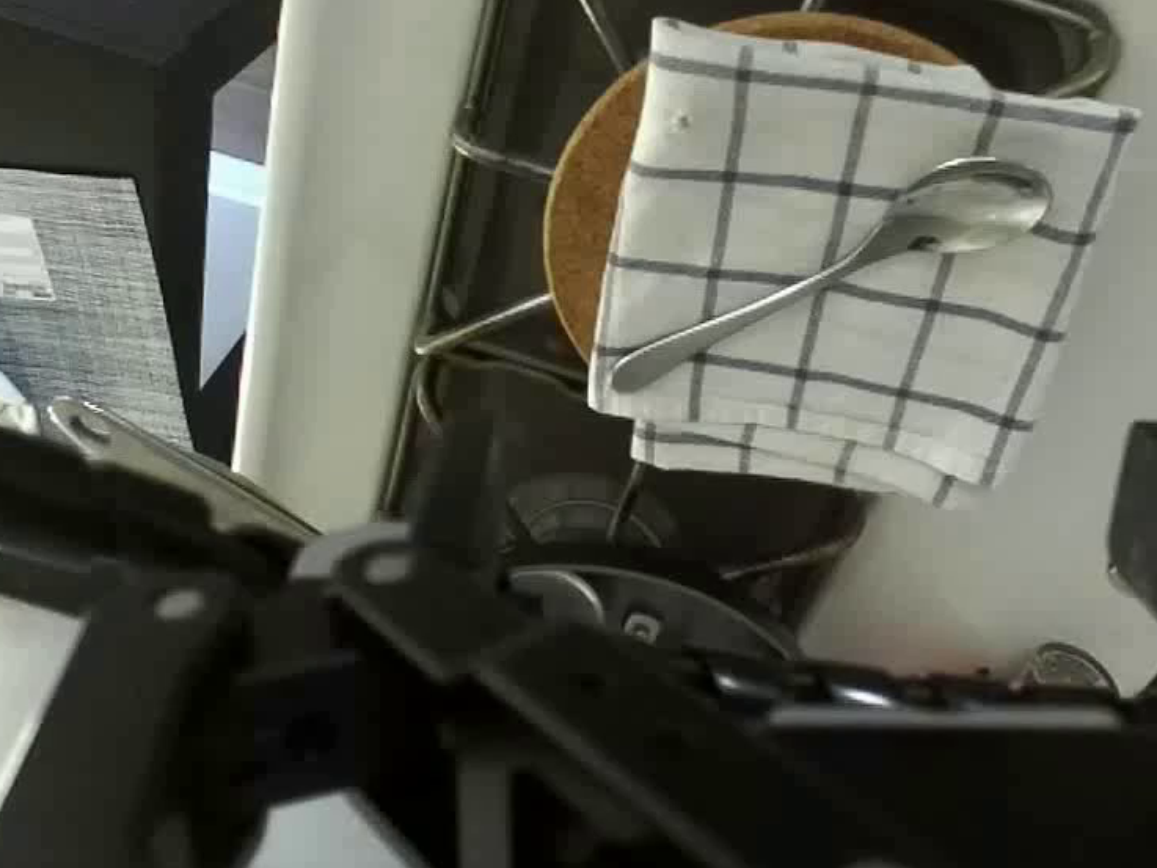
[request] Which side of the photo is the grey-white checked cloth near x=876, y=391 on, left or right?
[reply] right
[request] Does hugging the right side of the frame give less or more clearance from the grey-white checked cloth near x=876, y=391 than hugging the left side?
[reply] less
